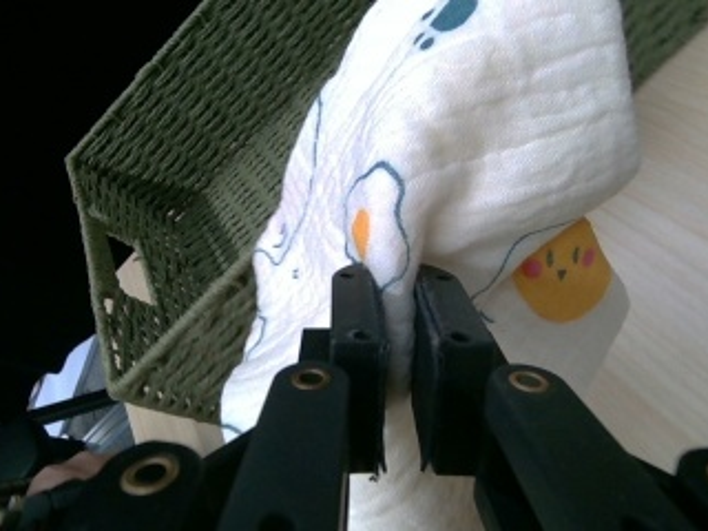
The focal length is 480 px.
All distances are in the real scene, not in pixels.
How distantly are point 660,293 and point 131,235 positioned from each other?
359mm

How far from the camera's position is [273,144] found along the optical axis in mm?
449

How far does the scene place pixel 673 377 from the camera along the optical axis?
0.733 ft

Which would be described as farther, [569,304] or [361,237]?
[569,304]

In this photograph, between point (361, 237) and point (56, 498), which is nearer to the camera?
point (361, 237)

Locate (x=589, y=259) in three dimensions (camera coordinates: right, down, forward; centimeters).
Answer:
(5.8, -0.1, 12.1)

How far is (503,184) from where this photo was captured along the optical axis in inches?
3.52

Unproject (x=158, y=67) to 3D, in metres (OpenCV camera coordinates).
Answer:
(-0.161, -0.163, 0.390)

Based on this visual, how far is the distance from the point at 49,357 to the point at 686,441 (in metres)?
1.51

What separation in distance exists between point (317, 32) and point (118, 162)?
8.45 inches

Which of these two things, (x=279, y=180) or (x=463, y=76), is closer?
(x=463, y=76)

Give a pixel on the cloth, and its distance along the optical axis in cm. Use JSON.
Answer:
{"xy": [492, 142], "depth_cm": 8.9}

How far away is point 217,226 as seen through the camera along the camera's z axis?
0.44 meters

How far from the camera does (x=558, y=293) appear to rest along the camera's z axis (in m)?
0.12

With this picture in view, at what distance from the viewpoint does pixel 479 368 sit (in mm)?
71

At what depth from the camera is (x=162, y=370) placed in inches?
9.57

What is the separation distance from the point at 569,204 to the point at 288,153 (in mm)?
366

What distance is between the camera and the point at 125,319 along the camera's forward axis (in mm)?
288
